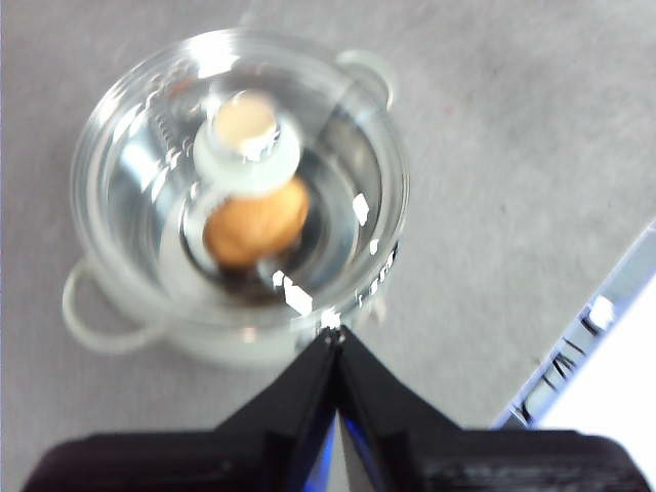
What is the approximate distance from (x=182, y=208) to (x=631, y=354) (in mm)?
463

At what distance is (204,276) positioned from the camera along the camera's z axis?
17.10 inches

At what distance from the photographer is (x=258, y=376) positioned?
43.1 cm

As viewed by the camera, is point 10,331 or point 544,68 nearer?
point 10,331

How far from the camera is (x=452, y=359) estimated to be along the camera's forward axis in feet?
1.49

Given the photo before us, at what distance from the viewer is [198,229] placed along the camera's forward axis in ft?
1.42

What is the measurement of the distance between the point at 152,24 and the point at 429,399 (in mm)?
525

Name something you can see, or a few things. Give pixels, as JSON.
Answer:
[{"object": "round clear glass lid", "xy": [145, 134]}]

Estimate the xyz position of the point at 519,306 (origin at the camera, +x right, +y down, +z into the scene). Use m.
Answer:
(0.188, 0.062, 0.478)

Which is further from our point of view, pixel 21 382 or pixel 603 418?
pixel 603 418

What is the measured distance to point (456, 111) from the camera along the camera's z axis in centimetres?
55.3

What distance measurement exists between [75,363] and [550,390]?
443mm

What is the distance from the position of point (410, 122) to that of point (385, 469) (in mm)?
512

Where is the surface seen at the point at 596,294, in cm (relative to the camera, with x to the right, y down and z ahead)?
(27.2, 5.0, 48.9)

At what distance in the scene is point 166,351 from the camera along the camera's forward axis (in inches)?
16.97

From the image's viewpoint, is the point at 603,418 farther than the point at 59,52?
No

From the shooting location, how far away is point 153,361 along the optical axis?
16.81 inches

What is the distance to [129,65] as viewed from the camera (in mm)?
535
